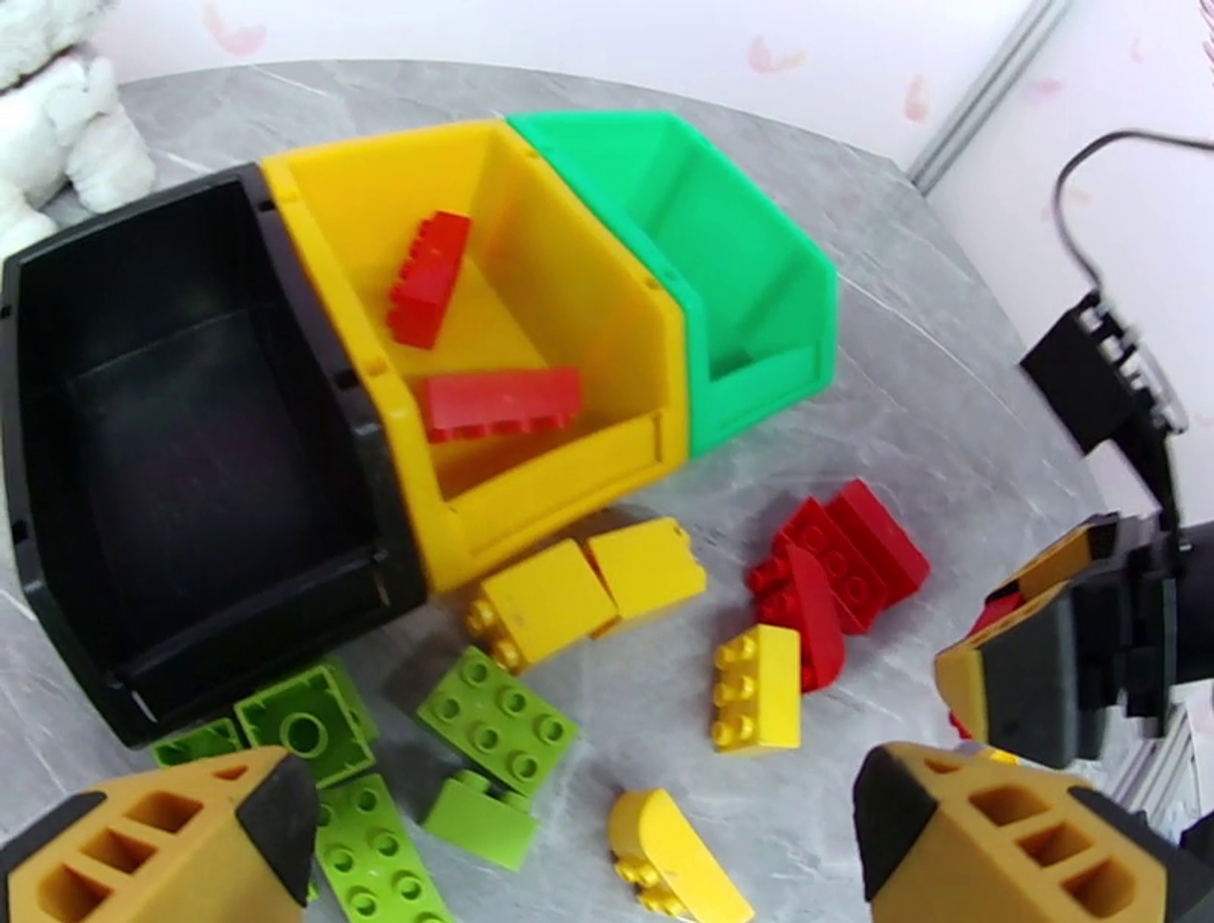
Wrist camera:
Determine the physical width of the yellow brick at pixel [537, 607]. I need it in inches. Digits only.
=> 1.3
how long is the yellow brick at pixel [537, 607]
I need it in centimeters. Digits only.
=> 4.8
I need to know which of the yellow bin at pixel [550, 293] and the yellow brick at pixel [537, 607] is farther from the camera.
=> yellow bin
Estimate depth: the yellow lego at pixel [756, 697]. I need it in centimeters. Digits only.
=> 22.4
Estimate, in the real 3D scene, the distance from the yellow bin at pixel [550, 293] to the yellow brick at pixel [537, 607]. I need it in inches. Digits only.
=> 5.6
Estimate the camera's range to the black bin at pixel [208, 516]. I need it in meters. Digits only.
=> 0.212
